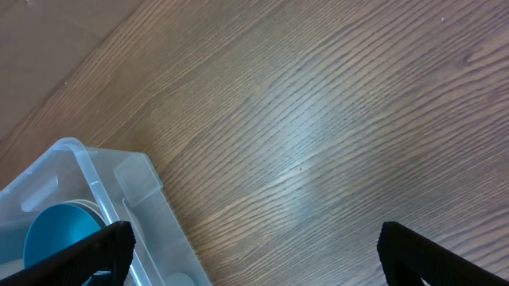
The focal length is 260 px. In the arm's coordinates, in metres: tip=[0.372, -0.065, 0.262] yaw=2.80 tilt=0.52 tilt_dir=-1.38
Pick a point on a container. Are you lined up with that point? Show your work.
Container: at (91, 177)
Going straight down, the gripper lands at: (308, 169)
Offset right in the image ≈ -0.239 m
Offset up in the image ≈ -0.005 m
Image right, in the arm's axes = (cos(yaw), sin(yaw)) = (cos(2.80), sin(2.80)) = (-0.942, 0.335)
Image up, in the arm's axes = (-sin(yaw), cos(yaw)) = (-0.335, -0.942)
Move = offset right · image right + offset up · image up = -0.239 · (-0.942, 0.335) + (-0.005) · (-0.335, -0.942) = (0.227, -0.075) m
Target = tip + move = (0.372, -0.065) + (0.227, -0.075) = (0.599, -0.140) m
Length of the move = √(0.227² + (-0.075)²) = 0.239 m
Lined up (within 0.02 m)? 0.239 ≥ 0.02, so no
